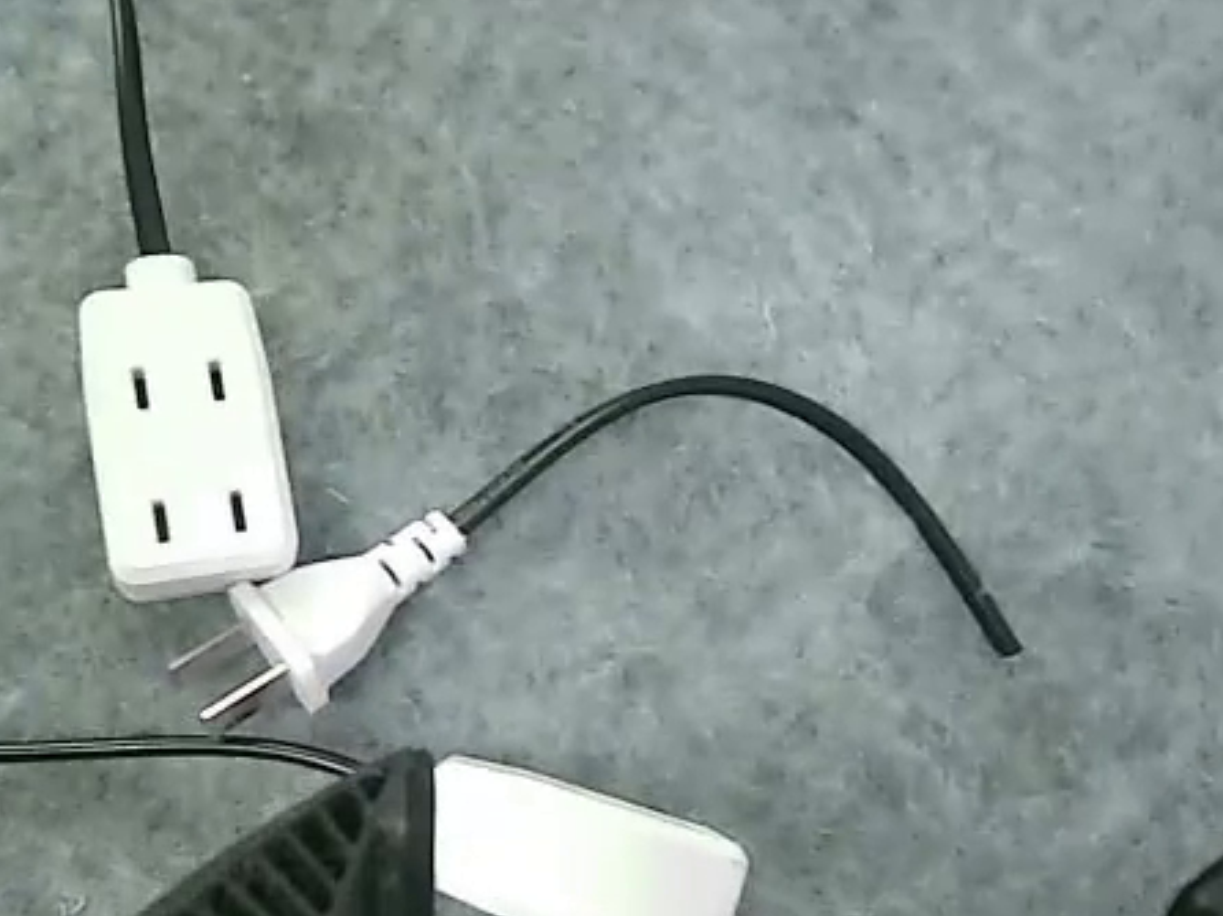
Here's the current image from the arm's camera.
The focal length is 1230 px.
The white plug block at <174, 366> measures 2.9 cm across.
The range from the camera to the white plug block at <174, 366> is 20.0 cm.
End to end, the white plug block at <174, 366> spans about 5.9 cm.
